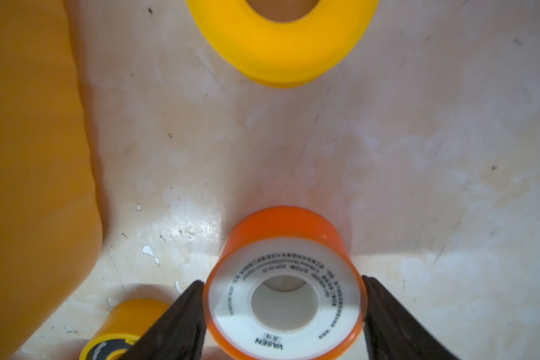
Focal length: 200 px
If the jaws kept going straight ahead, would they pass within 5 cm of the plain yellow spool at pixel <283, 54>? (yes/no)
No
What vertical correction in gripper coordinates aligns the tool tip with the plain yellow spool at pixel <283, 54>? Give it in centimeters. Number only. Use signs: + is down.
-9
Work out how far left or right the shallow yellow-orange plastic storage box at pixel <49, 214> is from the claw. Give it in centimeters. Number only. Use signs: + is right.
-9
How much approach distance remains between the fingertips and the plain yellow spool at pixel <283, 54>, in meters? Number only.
0.01
